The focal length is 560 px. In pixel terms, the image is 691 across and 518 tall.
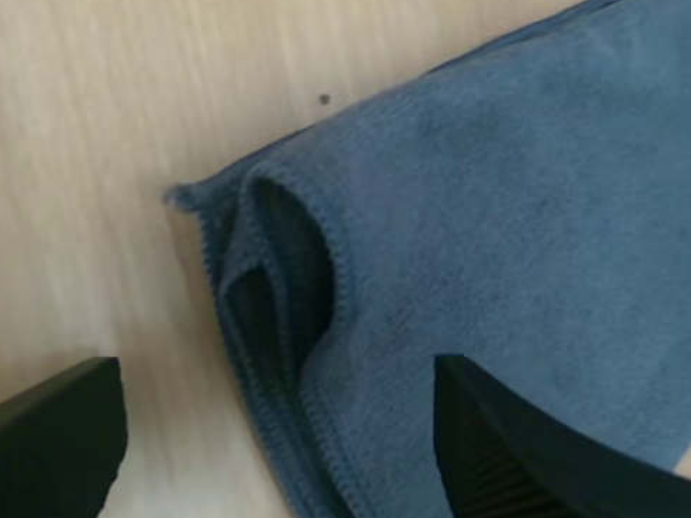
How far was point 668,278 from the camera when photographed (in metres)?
0.242

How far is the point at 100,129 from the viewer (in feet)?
0.404

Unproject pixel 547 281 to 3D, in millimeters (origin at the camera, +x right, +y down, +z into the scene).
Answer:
(70, 8, 193)

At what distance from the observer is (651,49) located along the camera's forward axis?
22.8cm

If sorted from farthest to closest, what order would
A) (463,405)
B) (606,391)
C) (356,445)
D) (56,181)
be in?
1. (606,391)
2. (356,445)
3. (56,181)
4. (463,405)

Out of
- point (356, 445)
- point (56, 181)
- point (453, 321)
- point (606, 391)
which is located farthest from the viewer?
point (606, 391)

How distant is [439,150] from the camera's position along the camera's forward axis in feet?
0.511

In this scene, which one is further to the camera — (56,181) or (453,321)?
(453,321)

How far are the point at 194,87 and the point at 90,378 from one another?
7.4 centimetres

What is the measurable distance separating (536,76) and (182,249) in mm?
129

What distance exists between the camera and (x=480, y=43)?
7.81 inches

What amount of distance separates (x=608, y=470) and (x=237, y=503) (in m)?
0.099

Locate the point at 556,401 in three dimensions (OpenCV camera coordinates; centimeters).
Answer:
(7.3, 5.0, 19.5)

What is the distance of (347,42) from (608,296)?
13.7 cm

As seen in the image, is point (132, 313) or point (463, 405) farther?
point (132, 313)

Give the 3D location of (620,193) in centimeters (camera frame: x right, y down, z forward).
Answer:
(11.0, -2.6, 22.1)

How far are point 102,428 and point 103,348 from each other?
0.77 inches

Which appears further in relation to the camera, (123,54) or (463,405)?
(123,54)

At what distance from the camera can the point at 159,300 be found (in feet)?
0.425

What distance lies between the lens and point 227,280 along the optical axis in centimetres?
12.5

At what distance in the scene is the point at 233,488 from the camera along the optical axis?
0.453 feet

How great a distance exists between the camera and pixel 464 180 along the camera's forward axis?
16.7 centimetres

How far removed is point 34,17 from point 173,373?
0.085 metres
